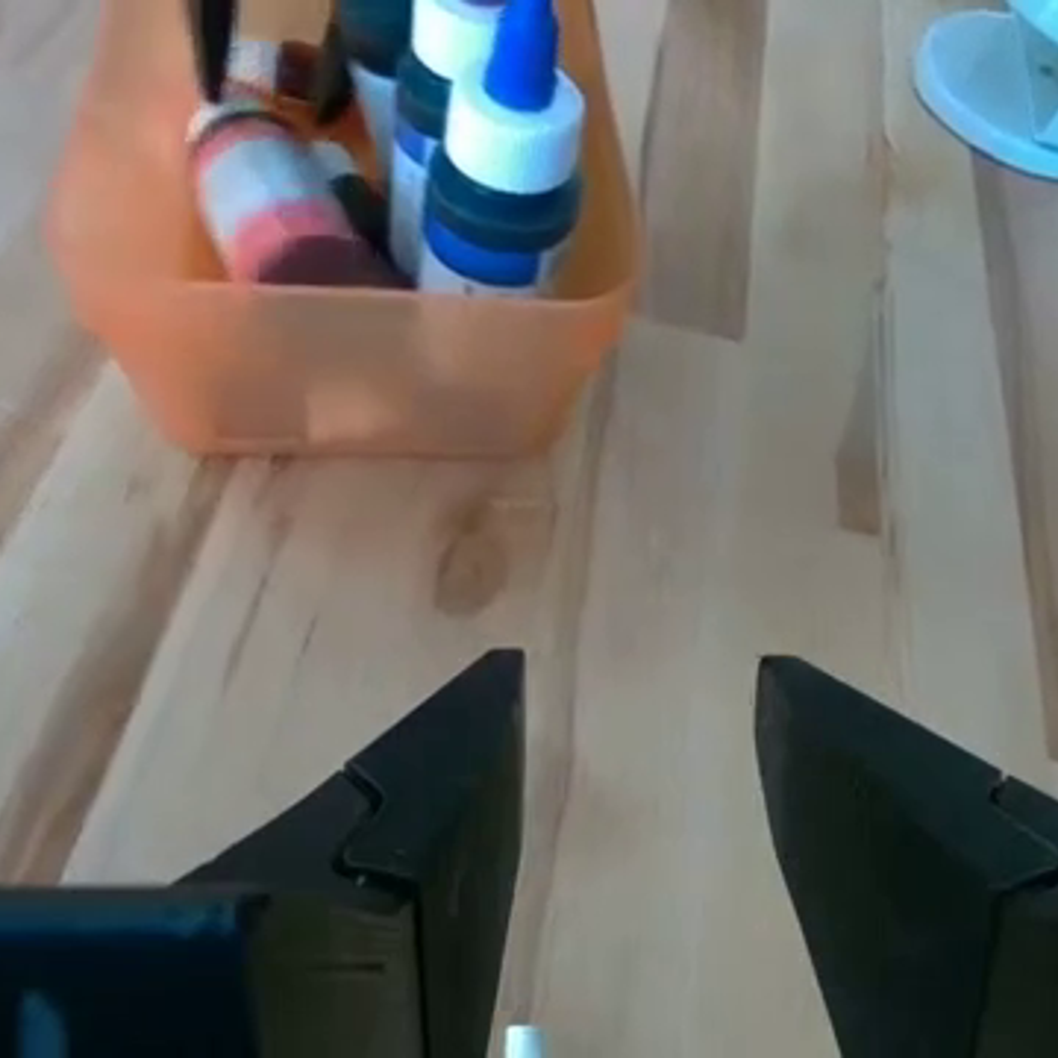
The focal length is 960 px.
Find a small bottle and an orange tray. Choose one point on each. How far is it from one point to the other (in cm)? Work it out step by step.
Small bottle: at (501, 174), depth ≈ 21.1 cm
Orange tray: at (274, 368), depth ≈ 21.4 cm
Gap across the image ≈ 6.7 cm
Depth gap = 21.4 - 21.1 = 0.3 cm
Total distance = √(gap across the image² + depth gap²) = √(6.7² + 0.3²) = 6.7 cm
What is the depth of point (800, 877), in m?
0.092
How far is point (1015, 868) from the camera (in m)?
0.062
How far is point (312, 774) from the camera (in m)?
0.209
